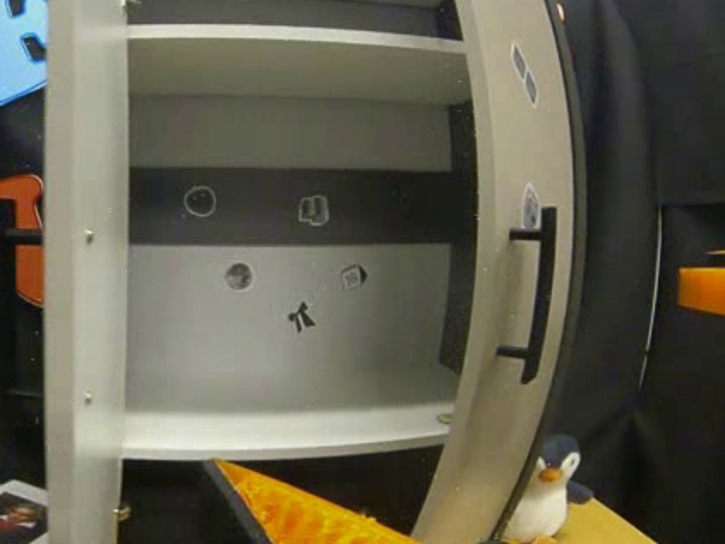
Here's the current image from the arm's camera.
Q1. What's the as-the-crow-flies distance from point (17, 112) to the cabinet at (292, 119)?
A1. My estimate is 538 mm.

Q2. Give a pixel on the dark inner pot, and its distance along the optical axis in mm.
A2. I don't see the dark inner pot anywhere in the frame.

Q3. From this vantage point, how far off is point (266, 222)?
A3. Roughly 726 mm from the viewpoint.

